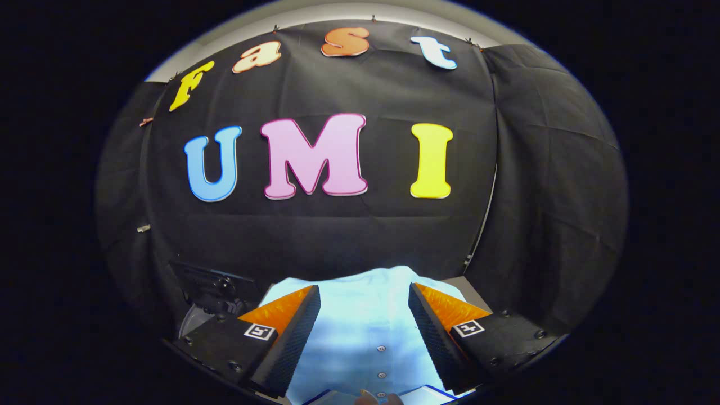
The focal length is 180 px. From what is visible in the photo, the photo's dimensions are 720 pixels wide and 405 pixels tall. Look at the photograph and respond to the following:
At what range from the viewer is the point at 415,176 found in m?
0.601

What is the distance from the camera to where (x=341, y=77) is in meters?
0.477

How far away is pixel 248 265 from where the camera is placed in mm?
647

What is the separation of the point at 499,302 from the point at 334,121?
41.94 inches

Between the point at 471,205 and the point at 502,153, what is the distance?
0.950ft

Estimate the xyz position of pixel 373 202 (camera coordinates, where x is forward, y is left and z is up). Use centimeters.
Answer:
(61.8, -2.9, 2.8)

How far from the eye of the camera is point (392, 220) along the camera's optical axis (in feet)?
2.103

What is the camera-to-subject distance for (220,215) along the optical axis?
22.51 inches

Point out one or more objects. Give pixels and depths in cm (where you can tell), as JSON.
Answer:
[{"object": "booth wall", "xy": [360, 236], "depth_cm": 64.8}, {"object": "shirt", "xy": [365, 320]}]

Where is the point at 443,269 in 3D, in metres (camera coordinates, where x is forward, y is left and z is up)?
(0.733, -0.351, -0.303)

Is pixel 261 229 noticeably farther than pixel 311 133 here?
Yes

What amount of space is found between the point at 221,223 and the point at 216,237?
96 millimetres

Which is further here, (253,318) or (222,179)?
(222,179)

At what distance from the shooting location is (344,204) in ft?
2.003

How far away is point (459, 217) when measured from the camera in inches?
26.01

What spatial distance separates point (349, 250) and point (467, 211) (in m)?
0.490

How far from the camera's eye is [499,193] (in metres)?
0.605

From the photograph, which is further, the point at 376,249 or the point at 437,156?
the point at 376,249
